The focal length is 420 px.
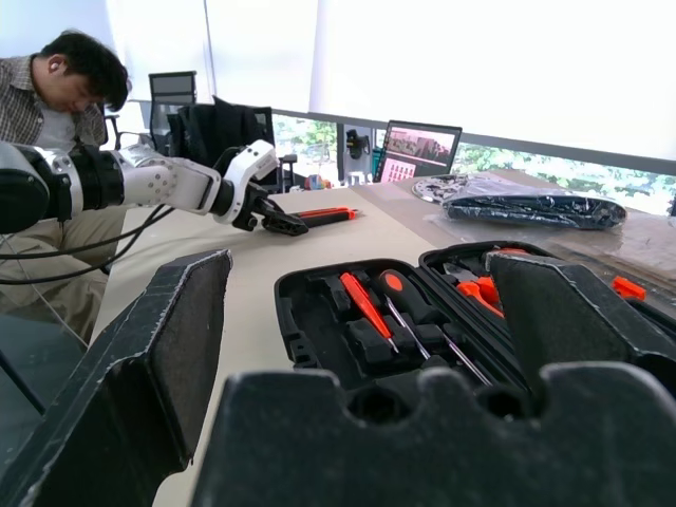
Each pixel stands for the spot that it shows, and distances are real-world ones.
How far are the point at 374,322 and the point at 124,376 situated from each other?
0.29 meters

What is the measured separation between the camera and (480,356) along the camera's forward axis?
0.30m

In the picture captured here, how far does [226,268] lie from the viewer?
0.10 m

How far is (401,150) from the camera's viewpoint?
116.7 centimetres

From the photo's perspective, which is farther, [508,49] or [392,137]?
[392,137]

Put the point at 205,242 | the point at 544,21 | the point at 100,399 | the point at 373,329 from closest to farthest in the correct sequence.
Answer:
the point at 100,399 < the point at 373,329 < the point at 205,242 < the point at 544,21

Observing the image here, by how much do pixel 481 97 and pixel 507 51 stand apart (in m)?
0.13

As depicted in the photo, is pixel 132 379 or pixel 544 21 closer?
pixel 132 379

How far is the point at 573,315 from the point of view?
0.228ft

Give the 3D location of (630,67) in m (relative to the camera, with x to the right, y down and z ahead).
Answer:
(0.581, -0.360, 0.816)

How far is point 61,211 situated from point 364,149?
1090 millimetres

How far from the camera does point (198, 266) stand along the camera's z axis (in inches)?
3.21

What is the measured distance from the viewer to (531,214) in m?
0.56

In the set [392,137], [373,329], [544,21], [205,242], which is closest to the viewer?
[373,329]

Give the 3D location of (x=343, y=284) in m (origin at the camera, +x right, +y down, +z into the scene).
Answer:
(0.008, 0.033, 0.394)

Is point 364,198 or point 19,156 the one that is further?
point 364,198

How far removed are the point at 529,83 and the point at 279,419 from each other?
114.3 centimetres

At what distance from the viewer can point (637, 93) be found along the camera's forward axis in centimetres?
81.5

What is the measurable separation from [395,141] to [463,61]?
0.921 feet

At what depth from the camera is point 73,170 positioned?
0.37 meters

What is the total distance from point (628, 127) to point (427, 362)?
32.82 inches

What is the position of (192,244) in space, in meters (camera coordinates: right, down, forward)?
(-0.184, -0.007, 0.536)

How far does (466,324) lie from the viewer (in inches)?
12.78
